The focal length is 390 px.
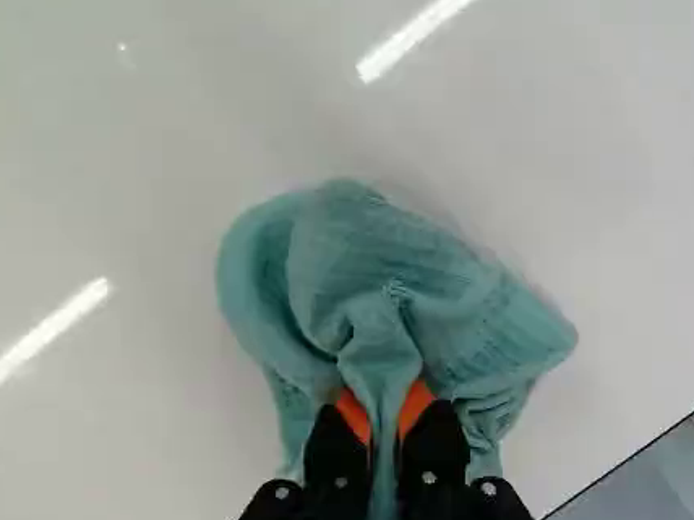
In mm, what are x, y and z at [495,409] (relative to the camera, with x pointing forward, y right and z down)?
(175, 72, 73)

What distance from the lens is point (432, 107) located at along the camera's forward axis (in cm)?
21.0

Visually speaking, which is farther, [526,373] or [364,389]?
[526,373]

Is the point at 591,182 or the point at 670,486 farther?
the point at 670,486

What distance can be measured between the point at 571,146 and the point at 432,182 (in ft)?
0.243

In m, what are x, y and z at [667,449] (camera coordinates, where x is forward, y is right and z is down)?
(0.865, 0.830, 0.485)

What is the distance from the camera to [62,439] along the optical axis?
220 mm

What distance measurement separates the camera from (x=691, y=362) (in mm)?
189

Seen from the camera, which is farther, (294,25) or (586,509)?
(586,509)

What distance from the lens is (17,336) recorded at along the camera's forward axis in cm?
22.6

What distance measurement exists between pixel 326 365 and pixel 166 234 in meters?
0.114

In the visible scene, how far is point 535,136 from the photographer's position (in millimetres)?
204

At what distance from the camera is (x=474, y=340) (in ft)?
0.570

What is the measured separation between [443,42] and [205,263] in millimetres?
167

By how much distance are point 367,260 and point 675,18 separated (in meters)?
0.202

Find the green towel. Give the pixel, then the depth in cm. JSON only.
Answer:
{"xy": [406, 295], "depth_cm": 17.0}

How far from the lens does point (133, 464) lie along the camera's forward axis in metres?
0.215

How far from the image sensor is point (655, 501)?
2.823 feet
